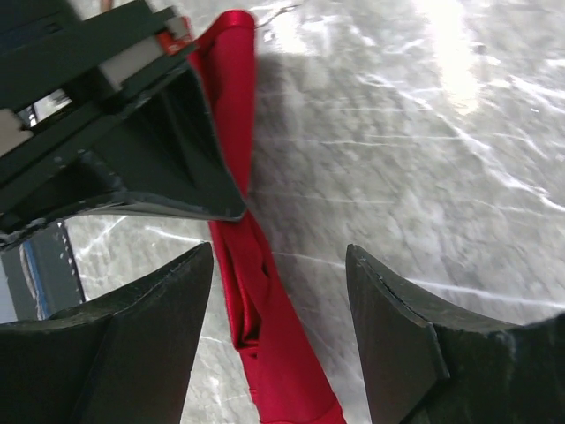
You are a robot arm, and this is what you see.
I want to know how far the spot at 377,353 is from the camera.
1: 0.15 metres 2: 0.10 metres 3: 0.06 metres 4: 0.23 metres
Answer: 2
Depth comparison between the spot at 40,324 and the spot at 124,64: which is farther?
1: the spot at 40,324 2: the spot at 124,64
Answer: 2
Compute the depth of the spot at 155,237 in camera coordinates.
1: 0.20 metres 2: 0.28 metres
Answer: 2
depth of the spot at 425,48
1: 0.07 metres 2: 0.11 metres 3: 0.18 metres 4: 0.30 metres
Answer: 3
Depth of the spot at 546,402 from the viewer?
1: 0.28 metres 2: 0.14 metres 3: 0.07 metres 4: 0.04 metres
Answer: 4
